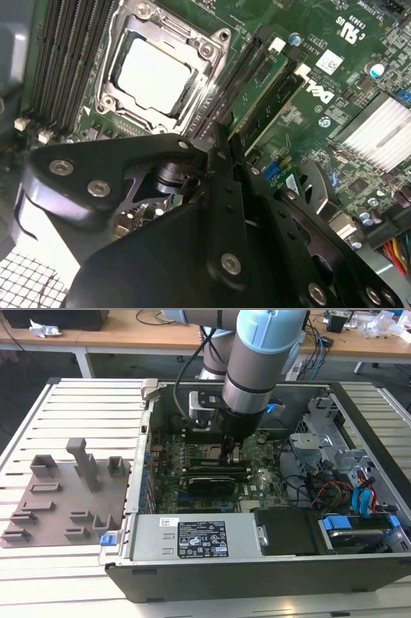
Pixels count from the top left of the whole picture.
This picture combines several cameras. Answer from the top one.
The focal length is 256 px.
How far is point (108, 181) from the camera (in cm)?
7.8
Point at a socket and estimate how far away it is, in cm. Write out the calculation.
Location: (155, 71)
Edges: (140, 128), (178, 17)
Size in the image = √((178 − 140)² + (128 − 17)²) = 117 px
Actual size ≈ 8.4 cm
Depth = focal length × actual size / size in the image = 256 × 8.4 / 117 = 18.4 cm
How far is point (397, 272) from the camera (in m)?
0.20
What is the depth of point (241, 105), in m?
0.17
